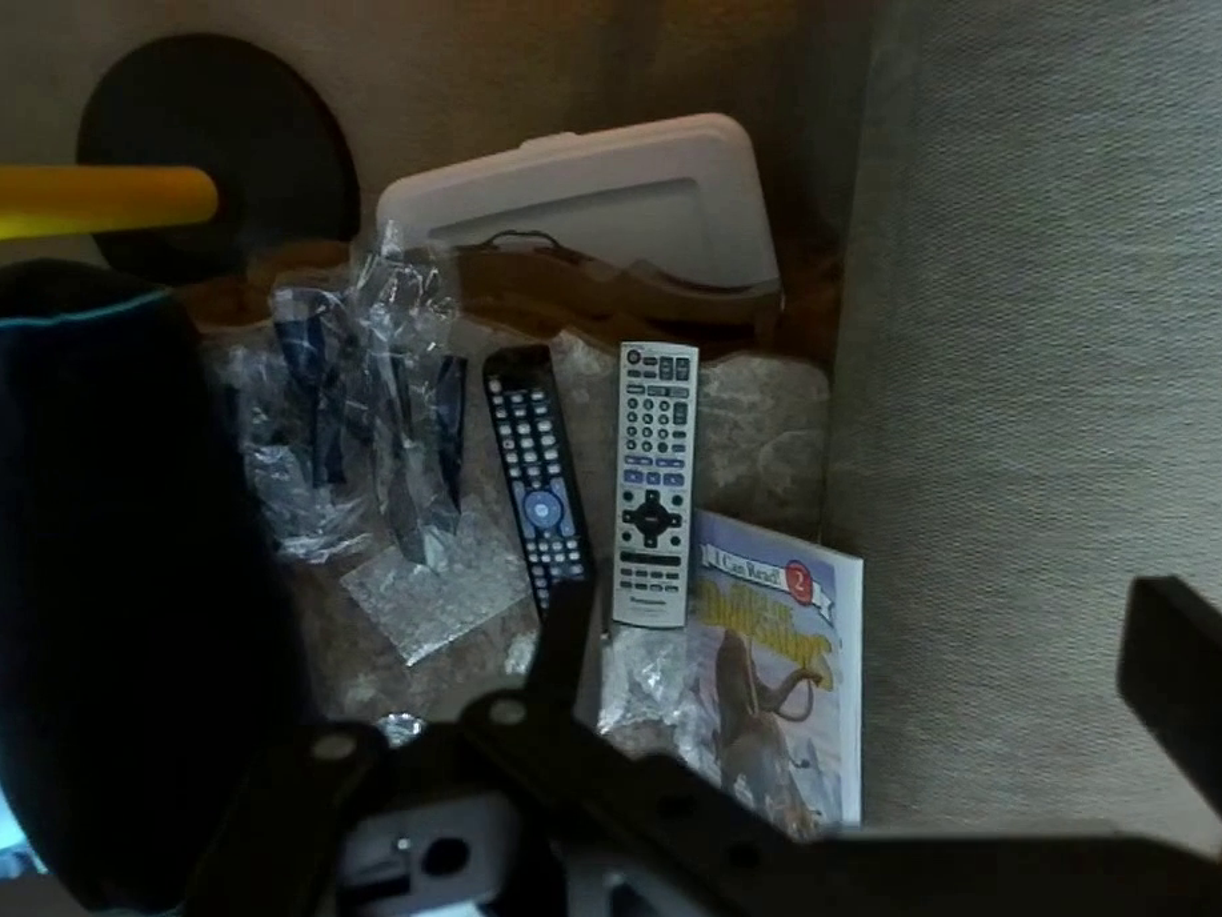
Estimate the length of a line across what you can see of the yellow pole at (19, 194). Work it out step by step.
True size ≈ 6.7 cm
Edges: (18, 166), (21, 236)
Apparent size = √((21 - 18)² + (236 - 166)²) = 70 px
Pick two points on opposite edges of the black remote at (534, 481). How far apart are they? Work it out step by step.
True size ≈ 4.4 cm
Edges: (508, 487), (575, 473)
Apparent size = √((575 - 508)² + (487 - 473)²) = 68 px
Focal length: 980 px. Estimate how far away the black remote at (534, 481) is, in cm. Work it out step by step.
Distance = focal length × true size / apparent size = 980 × 4.4 / 68 = 63.4 cm
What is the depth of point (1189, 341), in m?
0.445
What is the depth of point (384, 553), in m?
0.693
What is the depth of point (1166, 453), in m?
0.460
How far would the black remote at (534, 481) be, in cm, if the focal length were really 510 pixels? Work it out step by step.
Distance = focal length × true size / apparent size = 510 × 4.4 / 68 = 33.0 cm
